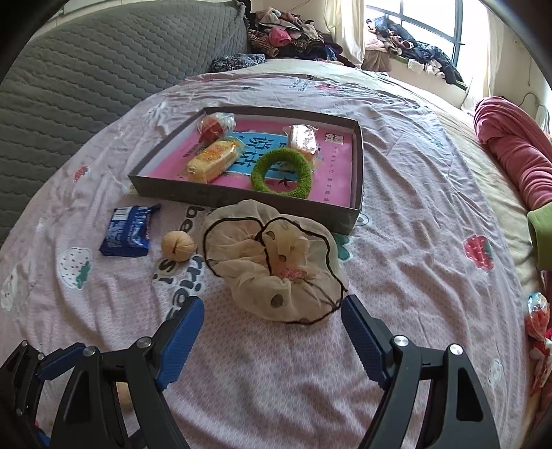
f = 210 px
Prompt: If this photo were printed on thin paper and held up to a light, would the cream gauze scrunchie look to the right or left of the blue snack packet at pixel (129, 231) when seen from the front?
Response: Right.

Prompt: Suppose the picture is spun 180°: on which side of the cream gauze scrunchie does the blue snack packet at pixel (129, 231) land, left or right?
Response: Right.

Prompt: Which direction should the cream gauze scrunchie be pushed, toward the camera or away from the camera, so it ends up the same distance from the lens as the yellow snack pack?
Response: Away from the camera.

